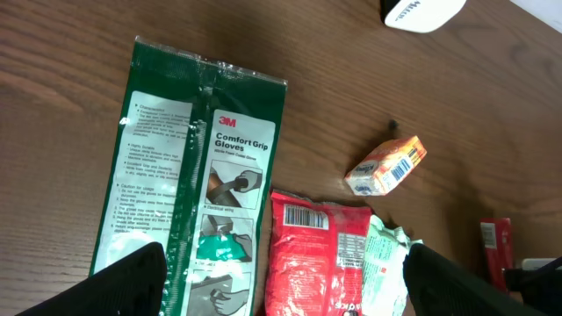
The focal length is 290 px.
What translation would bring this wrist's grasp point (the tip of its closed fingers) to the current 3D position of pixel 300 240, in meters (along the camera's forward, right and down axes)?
(0.167, 0.017, 0.042)

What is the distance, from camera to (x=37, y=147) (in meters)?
0.220

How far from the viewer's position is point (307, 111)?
0.309 meters

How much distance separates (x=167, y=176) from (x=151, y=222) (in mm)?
39

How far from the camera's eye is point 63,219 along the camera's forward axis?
0.729ft

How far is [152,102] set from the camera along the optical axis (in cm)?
24.2

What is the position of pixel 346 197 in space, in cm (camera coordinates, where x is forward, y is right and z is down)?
(31.9, 7.1, 4.4)

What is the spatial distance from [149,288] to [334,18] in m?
0.335

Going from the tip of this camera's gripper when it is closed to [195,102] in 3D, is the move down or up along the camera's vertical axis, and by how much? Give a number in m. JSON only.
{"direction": "up", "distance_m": 0.084}

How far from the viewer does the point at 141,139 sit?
0.781 ft

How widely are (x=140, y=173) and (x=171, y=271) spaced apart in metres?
0.086

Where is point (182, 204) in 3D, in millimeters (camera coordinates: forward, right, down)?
(243, -86, 39)

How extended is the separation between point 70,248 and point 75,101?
119mm

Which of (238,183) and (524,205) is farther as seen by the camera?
(524,205)

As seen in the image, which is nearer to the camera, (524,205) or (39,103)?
(39,103)

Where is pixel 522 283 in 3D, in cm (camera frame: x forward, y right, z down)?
(28.9, 24.5, 12.8)

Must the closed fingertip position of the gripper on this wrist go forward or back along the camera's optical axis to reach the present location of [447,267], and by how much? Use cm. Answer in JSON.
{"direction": "back", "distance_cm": 2.2}

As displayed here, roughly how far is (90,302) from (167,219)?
0.187 m

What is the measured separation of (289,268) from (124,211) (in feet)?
0.486

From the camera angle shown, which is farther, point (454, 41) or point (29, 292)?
point (454, 41)

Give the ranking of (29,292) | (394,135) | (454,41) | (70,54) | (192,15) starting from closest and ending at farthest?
1. (29,292)
2. (70,54)
3. (192,15)
4. (394,135)
5. (454,41)

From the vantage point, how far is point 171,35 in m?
0.263

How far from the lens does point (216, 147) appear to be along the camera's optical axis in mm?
256

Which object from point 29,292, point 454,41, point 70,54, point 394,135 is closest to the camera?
point 29,292

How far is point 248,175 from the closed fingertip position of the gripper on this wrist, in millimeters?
173

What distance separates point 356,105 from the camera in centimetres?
33.3

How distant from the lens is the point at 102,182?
234mm
